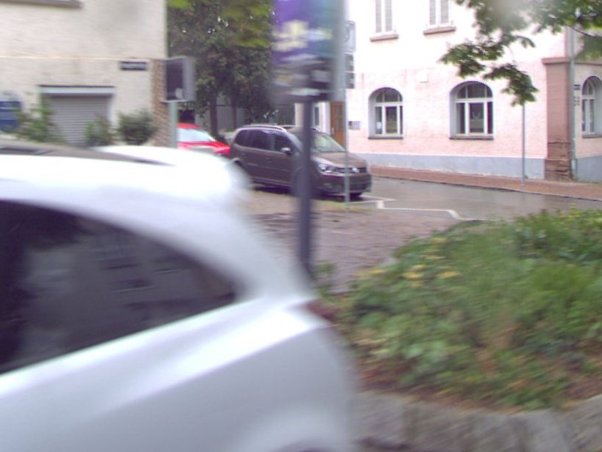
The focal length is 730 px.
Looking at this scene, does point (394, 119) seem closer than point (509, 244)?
No

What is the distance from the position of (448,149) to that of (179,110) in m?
13.1

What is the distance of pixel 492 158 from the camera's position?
22799mm

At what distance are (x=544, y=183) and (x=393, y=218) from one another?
357 inches

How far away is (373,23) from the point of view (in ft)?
83.5

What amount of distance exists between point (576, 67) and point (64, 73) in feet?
49.9

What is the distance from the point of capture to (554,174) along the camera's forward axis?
849 inches

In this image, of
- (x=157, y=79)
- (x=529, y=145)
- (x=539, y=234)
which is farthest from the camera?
(x=529, y=145)

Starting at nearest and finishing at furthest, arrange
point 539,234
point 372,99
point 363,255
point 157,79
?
point 539,234
point 363,255
point 157,79
point 372,99

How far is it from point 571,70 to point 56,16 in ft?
50.3

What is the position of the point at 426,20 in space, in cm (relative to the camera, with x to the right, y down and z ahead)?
(409, -651, 2393)

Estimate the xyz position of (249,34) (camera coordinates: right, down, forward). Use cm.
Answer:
(-234, -831, 3215)

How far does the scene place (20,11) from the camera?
1035 centimetres

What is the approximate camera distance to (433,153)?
79.6 ft

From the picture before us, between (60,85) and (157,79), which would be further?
(157,79)

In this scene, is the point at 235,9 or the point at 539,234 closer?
the point at 539,234

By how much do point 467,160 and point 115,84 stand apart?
572 inches

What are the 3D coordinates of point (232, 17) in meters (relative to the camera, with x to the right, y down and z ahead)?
(-3.83, -11.26, 39.76)

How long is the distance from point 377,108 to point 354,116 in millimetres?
881

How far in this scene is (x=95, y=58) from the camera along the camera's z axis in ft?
36.5

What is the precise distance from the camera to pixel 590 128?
22752 millimetres

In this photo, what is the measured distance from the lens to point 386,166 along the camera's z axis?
25.1m

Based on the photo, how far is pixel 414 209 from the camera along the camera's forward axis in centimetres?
1534
